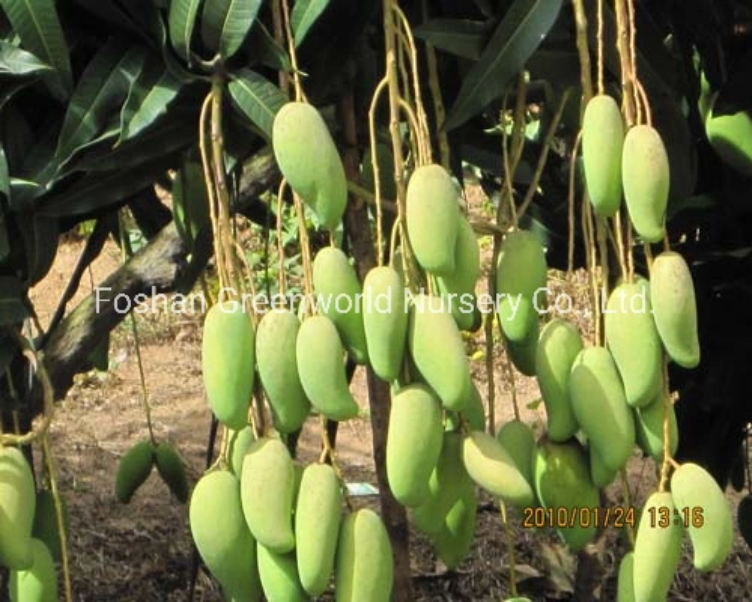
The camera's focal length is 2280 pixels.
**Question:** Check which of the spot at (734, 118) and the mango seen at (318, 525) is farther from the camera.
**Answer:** the spot at (734, 118)

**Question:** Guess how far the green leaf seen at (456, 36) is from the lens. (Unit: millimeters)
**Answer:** approximately 2437 mm

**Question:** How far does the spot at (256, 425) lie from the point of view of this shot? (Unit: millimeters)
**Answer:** approximately 2262 mm

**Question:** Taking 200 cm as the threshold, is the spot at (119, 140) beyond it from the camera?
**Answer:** yes

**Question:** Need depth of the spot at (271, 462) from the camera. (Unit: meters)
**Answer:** approximately 2.188 m

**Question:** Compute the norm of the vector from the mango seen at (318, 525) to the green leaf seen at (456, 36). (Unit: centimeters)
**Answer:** approximately 58.0 cm

